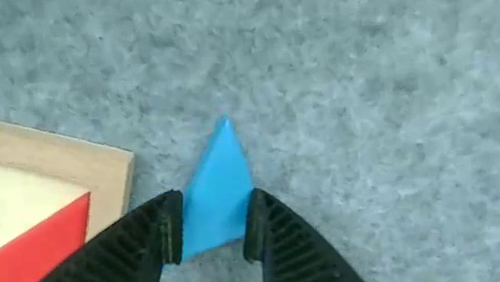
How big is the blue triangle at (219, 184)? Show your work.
Actual span ≈ 3.7 cm
Edge pixels: (207, 249), (231, 121)
Span in pixels = sqrt((231 - 207)^2 + (249 - 121)^2) = 130 px
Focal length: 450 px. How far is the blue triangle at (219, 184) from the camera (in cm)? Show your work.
Distance = focal length * actual span / span in pixels = 450 * 3.7 / 130 = 12.8 cm
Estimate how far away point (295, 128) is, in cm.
12.3
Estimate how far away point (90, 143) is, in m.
0.13
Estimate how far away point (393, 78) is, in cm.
11.7
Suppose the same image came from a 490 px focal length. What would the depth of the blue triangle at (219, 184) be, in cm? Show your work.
Distance = focal length * actual span / span in pixels = 490 * 3.7 / 130 = 13.9 cm
